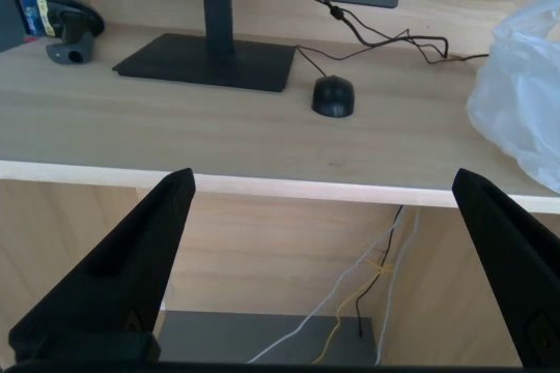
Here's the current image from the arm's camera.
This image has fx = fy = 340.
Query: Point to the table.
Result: <281, 176>
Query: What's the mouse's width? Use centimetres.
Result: 4.9 centimetres
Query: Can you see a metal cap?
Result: no
